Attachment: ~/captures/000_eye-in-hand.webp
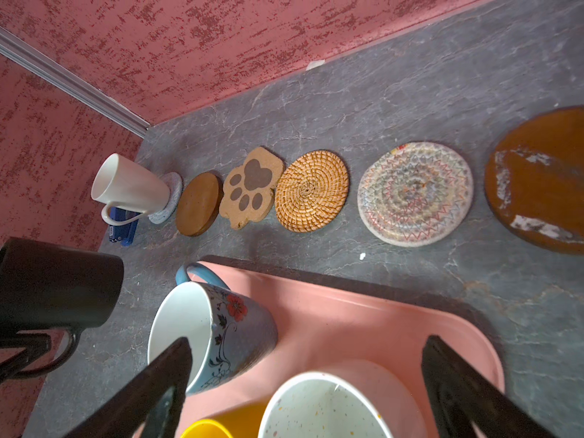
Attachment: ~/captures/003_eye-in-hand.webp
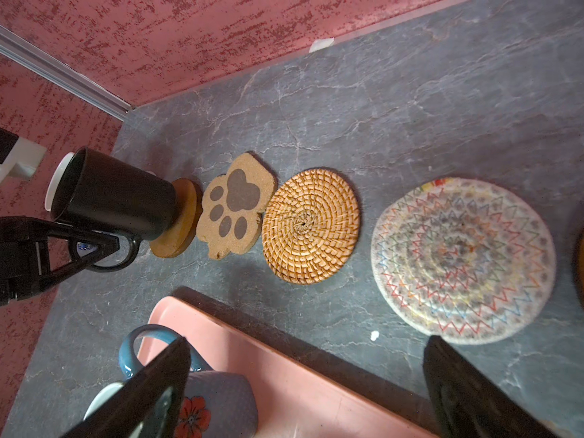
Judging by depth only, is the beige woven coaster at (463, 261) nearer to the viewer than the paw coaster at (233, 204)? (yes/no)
yes

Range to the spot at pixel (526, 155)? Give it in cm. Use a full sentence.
The spot at pixel (526, 155) has a depth from the camera of 15.8 centimeters.

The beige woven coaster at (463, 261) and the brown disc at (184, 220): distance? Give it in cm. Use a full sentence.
The straight-line distance between the beige woven coaster at (463, 261) and the brown disc at (184, 220) is 31.6 centimeters.

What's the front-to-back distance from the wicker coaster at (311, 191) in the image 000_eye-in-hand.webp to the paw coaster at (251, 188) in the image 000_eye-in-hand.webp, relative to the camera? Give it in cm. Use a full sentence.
The camera's distance to the paw coaster at (251, 188) in the image 000_eye-in-hand.webp is greater than its distance to the wicker coaster at (311, 191) in the image 000_eye-in-hand.webp by 6.3 centimeters.

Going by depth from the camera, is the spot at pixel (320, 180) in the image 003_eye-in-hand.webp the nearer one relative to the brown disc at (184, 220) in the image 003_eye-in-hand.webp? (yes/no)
yes

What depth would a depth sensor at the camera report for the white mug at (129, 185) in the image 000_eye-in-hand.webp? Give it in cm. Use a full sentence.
The depth at the white mug at (129, 185) in the image 000_eye-in-hand.webp is 42.8 centimeters.

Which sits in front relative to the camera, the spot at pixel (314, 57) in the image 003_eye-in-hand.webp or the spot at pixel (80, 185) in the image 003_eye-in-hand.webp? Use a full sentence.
Of the spot at pixel (314, 57) in the image 003_eye-in-hand.webp and the spot at pixel (80, 185) in the image 003_eye-in-hand.webp, nearest the camera position is the spot at pixel (80, 185) in the image 003_eye-in-hand.webp.

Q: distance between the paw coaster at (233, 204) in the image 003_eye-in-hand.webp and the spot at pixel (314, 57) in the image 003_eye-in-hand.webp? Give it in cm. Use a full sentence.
distance from the paw coaster at (233, 204) in the image 003_eye-in-hand.webp to the spot at pixel (314, 57) in the image 003_eye-in-hand.webp is roughly 19.7 centimeters

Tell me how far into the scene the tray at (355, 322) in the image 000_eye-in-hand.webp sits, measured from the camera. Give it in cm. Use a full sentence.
Seen from the camera, the tray at (355, 322) in the image 000_eye-in-hand.webp lies at a depth of 23.5 centimeters.

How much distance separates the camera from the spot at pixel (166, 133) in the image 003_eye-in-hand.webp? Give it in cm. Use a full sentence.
The depth of the spot at pixel (166, 133) in the image 003_eye-in-hand.webp is 46.5 centimeters.

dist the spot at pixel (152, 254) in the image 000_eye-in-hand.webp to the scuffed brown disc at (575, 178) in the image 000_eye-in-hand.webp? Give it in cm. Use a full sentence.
The distance from the spot at pixel (152, 254) in the image 000_eye-in-hand.webp to the scuffed brown disc at (575, 178) in the image 000_eye-in-hand.webp is 57.1 centimeters.

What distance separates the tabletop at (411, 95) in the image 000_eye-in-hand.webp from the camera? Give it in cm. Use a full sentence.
Seen from the camera, the tabletop at (411, 95) in the image 000_eye-in-hand.webp lies at a depth of 27.8 centimeters.

